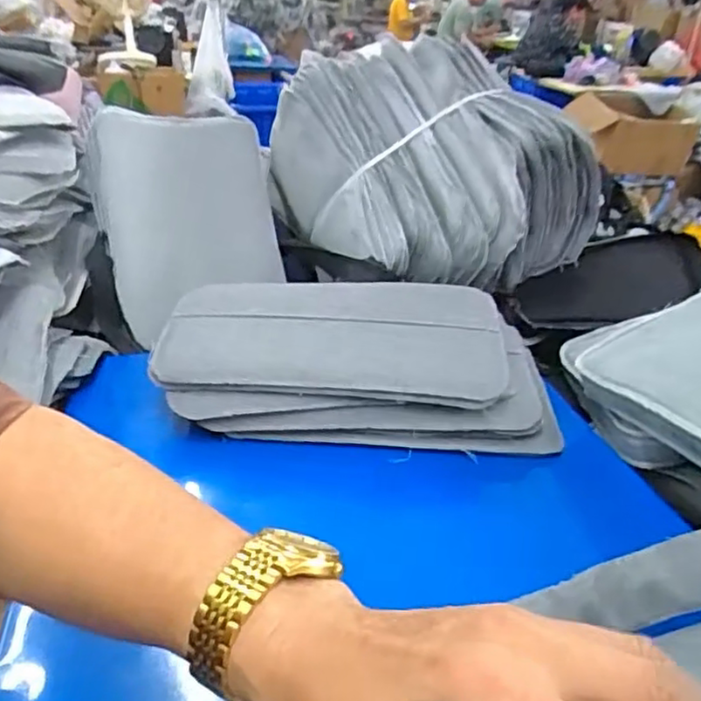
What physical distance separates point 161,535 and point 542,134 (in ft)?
2.438

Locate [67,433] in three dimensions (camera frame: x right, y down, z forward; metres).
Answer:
(-0.141, 0.041, 0.323)

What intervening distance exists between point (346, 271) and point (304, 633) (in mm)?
658

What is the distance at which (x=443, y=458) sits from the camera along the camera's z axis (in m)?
0.651

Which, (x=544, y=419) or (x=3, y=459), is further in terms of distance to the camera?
(x=544, y=419)

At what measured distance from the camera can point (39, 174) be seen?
0.752m

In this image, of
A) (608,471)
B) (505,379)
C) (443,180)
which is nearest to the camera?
(505,379)

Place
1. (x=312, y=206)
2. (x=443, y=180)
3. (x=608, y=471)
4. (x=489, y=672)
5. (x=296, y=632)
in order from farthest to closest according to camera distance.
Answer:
1. (x=312, y=206)
2. (x=443, y=180)
3. (x=608, y=471)
4. (x=296, y=632)
5. (x=489, y=672)

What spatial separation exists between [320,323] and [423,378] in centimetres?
13.7

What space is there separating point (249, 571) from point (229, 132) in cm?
90.5

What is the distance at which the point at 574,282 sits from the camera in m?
0.981

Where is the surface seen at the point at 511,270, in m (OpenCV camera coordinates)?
(0.250, -0.125, 1.007)

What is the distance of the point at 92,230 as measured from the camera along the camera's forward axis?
93.4 centimetres

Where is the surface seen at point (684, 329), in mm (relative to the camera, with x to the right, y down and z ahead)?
(340, -21, 653)

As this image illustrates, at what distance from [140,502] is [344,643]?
0.118 m

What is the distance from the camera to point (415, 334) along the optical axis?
0.676 meters

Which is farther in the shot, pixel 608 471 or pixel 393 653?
pixel 608 471

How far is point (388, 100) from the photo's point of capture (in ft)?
2.917

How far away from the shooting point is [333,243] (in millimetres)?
896

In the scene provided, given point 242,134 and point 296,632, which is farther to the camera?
point 242,134

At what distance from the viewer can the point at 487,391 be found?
615mm

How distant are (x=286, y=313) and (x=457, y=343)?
18.9 centimetres

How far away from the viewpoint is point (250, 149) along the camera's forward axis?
1045 mm
